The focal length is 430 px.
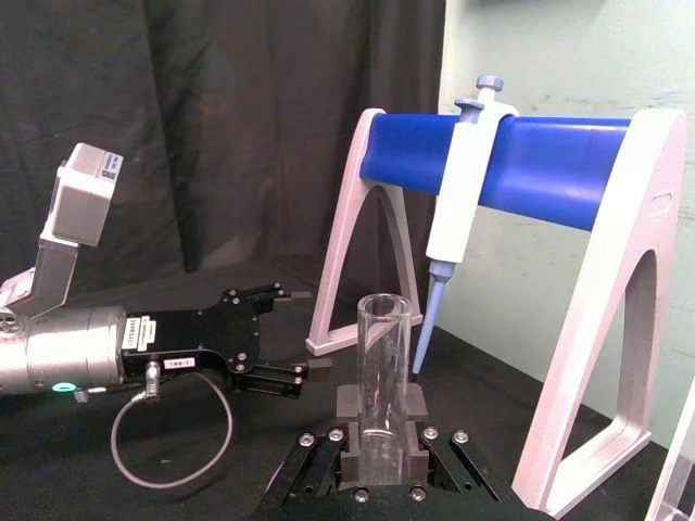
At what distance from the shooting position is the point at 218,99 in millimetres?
684

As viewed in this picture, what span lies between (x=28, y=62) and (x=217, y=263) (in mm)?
388

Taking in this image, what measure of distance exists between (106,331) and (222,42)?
1.754 feet

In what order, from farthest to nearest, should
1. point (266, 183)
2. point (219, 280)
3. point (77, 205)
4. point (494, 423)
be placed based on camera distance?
1. point (266, 183)
2. point (219, 280)
3. point (494, 423)
4. point (77, 205)

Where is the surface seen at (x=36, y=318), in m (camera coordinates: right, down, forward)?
(-0.205, 0.038, 0.280)

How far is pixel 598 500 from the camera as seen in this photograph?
1.051 ft

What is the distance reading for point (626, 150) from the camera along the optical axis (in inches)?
9.45

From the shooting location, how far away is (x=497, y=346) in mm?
908

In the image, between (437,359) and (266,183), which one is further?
(266,183)

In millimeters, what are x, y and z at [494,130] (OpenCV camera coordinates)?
(106, -94, 306)

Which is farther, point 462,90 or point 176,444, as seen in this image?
point 462,90

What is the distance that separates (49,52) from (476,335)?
895mm

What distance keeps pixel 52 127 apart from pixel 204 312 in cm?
42.9

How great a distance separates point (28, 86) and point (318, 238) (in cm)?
50.3

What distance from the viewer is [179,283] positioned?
702 millimetres

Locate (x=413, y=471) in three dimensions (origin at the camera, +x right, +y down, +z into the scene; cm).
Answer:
(2.2, 6.9, 14.0)

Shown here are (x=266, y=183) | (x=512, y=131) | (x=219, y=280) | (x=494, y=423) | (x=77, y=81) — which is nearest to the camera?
(x=512, y=131)

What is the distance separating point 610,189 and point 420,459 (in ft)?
0.650

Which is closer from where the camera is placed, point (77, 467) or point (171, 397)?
point (77, 467)

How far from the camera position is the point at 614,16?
590 mm

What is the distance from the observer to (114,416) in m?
0.402

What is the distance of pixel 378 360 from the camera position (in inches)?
5.41

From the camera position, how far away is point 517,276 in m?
0.830
